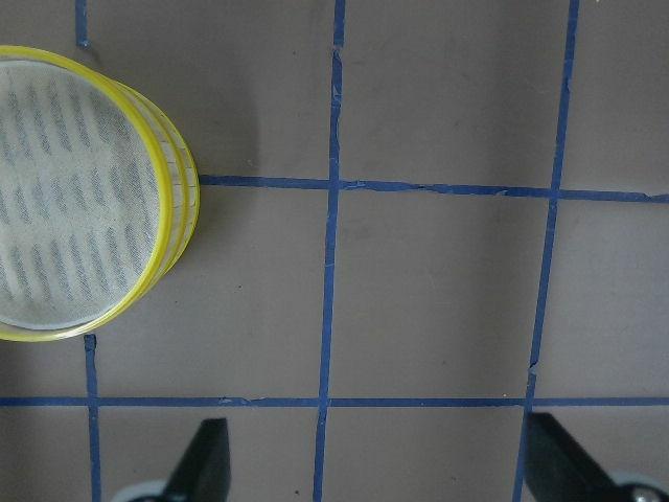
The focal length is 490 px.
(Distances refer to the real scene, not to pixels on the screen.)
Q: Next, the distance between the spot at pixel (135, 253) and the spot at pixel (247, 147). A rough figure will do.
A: 15 centimeters.
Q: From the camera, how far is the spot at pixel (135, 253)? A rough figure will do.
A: 41 centimeters.
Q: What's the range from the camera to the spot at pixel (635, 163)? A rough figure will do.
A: 52 centimeters.
